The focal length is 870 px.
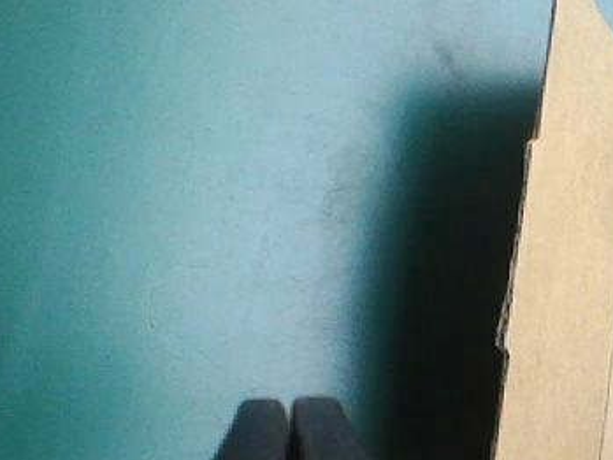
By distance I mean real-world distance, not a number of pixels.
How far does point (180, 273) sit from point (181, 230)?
0.013 meters

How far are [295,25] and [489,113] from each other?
0.074 metres

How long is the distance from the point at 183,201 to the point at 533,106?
0.128m

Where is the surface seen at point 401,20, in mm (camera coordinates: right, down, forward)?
(32, -71, 297)

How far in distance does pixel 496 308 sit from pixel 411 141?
0.064m

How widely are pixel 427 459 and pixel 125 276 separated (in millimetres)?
115

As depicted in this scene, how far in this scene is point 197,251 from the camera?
27.2cm

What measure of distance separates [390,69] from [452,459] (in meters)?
0.132

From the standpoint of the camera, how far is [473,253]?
29.7cm

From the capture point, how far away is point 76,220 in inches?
10.38

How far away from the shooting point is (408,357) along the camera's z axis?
0.288 metres

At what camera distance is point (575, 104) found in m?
0.249

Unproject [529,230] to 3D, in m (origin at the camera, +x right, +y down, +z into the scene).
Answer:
(0.057, 0.000, 0.226)

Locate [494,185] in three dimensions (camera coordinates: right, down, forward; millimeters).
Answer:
(65, -15, 301)

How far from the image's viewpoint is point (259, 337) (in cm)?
27.5

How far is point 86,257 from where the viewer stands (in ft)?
0.865

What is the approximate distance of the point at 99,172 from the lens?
0.874 feet

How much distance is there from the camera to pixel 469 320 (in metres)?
0.294
